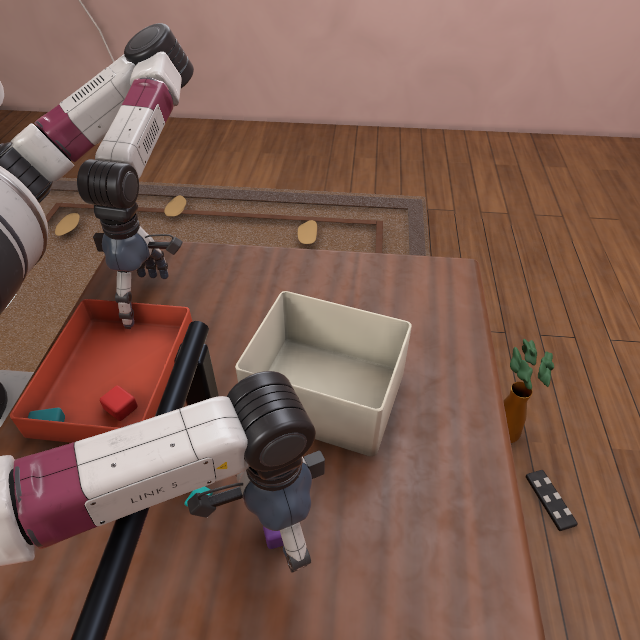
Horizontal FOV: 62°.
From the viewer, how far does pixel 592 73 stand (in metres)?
2.955

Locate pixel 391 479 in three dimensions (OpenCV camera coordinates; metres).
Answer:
(0.103, 0.230, 0.774)

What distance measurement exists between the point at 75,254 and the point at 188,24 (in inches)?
60.10

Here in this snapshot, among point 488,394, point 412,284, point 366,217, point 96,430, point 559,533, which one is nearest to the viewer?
point 96,430

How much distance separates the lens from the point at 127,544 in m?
0.480

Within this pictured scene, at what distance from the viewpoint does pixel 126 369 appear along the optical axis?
91.4 cm

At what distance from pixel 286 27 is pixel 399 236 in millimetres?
1424

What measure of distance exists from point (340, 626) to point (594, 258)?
2.200 m

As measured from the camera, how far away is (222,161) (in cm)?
298.1

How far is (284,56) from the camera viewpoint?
3048 mm

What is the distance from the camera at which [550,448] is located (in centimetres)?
169.9

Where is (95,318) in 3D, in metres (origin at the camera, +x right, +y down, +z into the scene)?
(-0.416, -0.003, 0.994)

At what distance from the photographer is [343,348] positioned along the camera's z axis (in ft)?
3.034

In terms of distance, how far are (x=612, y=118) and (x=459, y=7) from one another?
112.2 cm

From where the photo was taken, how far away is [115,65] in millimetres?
981

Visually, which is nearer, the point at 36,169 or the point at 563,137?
the point at 36,169

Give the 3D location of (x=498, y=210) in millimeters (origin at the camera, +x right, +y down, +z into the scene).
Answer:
(879, -539, 2641)

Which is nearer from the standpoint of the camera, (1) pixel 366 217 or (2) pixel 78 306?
(2) pixel 78 306

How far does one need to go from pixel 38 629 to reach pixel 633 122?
3.622 meters

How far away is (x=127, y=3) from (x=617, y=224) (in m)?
2.804

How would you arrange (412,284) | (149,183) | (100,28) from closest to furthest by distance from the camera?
1. (412,284)
2. (149,183)
3. (100,28)

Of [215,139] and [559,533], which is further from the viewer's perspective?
[215,139]

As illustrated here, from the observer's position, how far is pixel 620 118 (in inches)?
122.50
